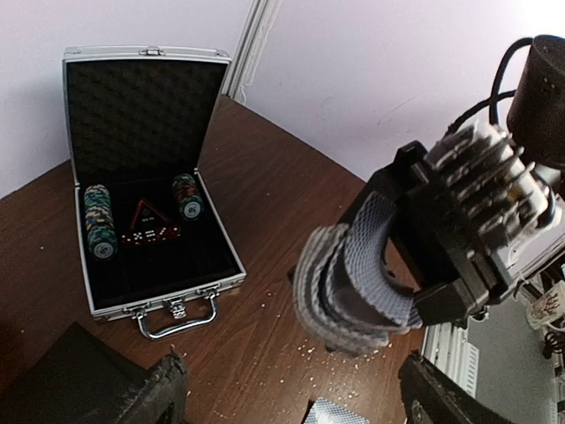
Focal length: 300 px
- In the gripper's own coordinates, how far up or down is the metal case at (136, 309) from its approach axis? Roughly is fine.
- Move the gripper 13 cm down.
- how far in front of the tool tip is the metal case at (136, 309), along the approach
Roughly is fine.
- About 16 cm along the axis.
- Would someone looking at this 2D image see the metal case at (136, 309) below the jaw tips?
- No.
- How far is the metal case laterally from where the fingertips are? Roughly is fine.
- It comes to 18 cm left.
